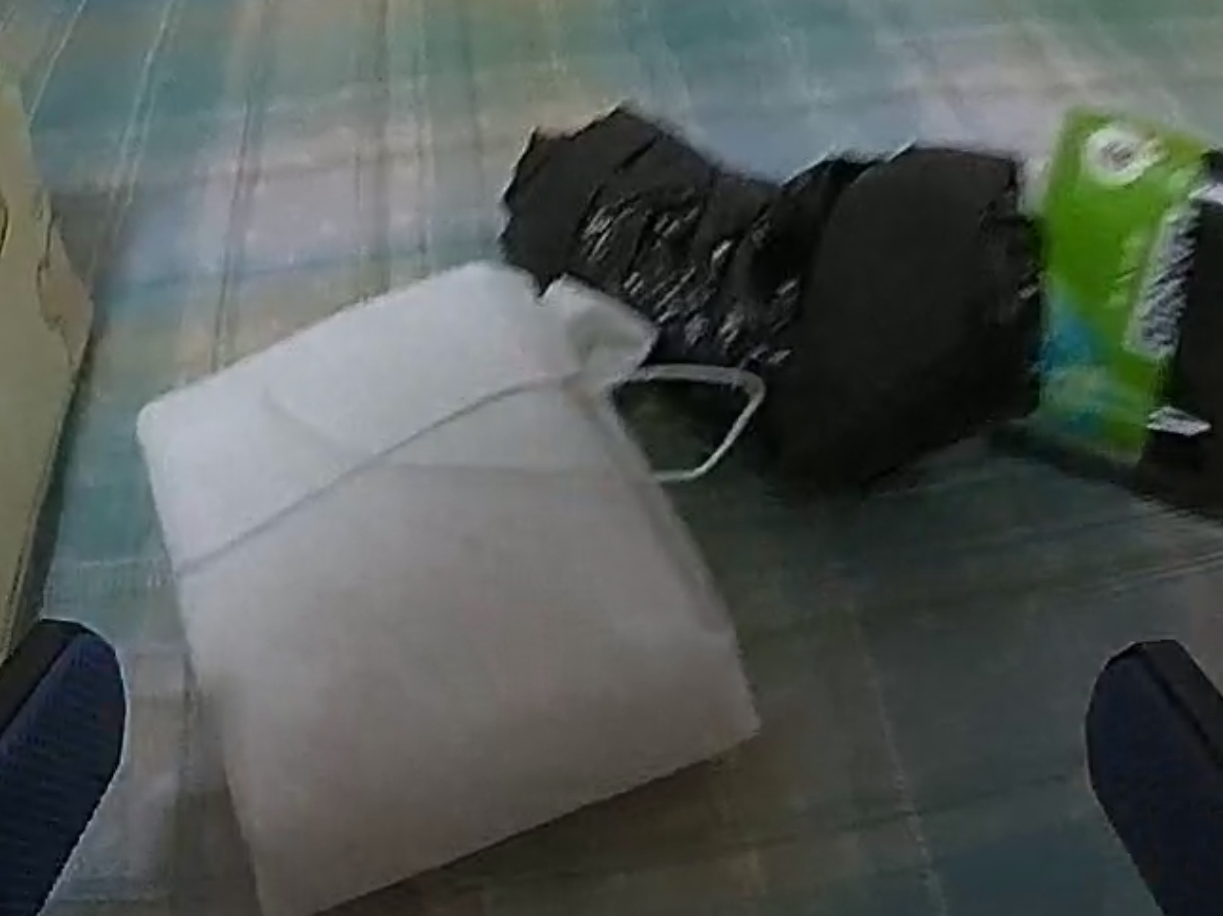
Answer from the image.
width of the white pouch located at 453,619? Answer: 7.0 centimeters.
